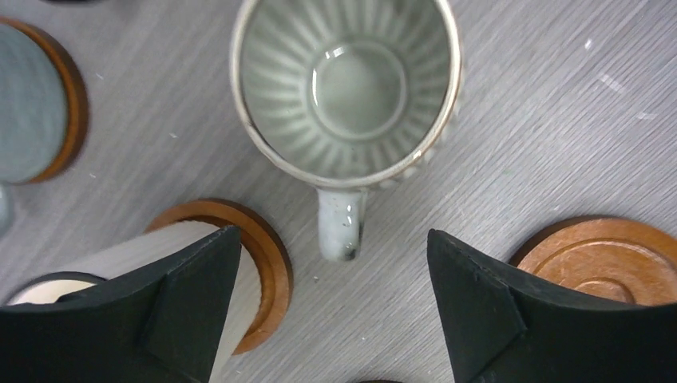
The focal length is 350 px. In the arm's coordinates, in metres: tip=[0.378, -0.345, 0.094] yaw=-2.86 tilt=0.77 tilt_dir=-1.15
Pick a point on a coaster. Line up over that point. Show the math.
Coaster: pixel (222, 213)
Spot straight below the gripper: (332, 235)
Error right in the image ≈ -0.080 m
Error up in the image ≈ -0.002 m
Image right, in the arm's axes = (cos(yaw), sin(yaw)) = (cos(-2.86), sin(-2.86)) = (-0.961, -0.278)
Image up, in the arm's axes = (-sin(yaw), cos(yaw)) = (0.278, -0.961)
Move = error right × image right + error up × image up = -0.080 × (-0.961, -0.278) + (-0.002) × (0.278, -0.961) = (0.076, 0.024) m
New position = tip + move = (0.378, -0.345) + (0.076, 0.024) = (0.454, -0.321) m
Distance to move = √(0.076² + 0.024²) = 0.080 m
Lined up before moving (within 0.02 m)? 0.080 ≥ 0.02, so no
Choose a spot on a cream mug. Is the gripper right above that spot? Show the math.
Cream mug: pixel (346, 73)
Spot straight below the gripper: (332, 235)
Error right in the image ≈ 0.001 m
Error up in the image ≈ 0.081 m
Image right, in the arm's axes = (cos(yaw), sin(yaw)) = (cos(-2.86), sin(-2.86)) = (-0.961, -0.278)
Image up, in the arm's axes = (-sin(yaw), cos(yaw)) = (0.278, -0.961)
Move = error right × image right + error up × image up = 0.001 × (-0.961, -0.278) + 0.081 × (0.278, -0.961) = (0.022, -0.078) m
New position = tip + move = (0.378, -0.345) + (0.022, -0.078) = (0.400, -0.423) m
Distance to move = √(0.022² + (-0.078)²) = 0.081 m
Lined up (within 0.02 m)? 0.081 ≥ 0.02, so no
